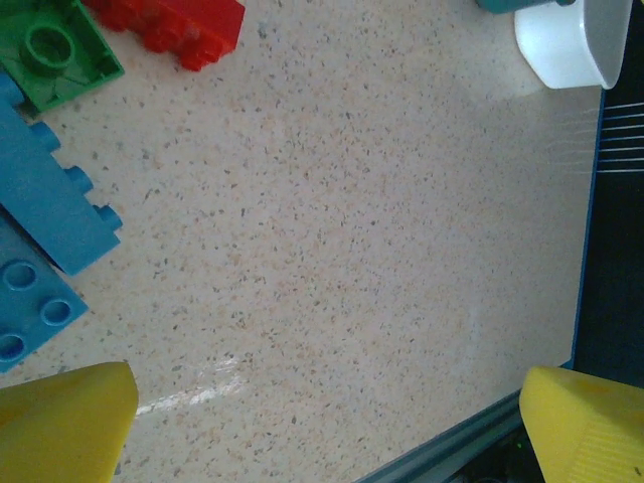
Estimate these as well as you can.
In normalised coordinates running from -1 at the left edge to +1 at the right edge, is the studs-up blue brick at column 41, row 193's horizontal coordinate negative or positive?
negative
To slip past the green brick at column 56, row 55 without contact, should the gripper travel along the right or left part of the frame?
right
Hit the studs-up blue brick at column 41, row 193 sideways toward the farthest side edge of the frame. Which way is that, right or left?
right
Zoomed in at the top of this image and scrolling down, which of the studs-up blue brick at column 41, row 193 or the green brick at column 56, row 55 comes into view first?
the green brick
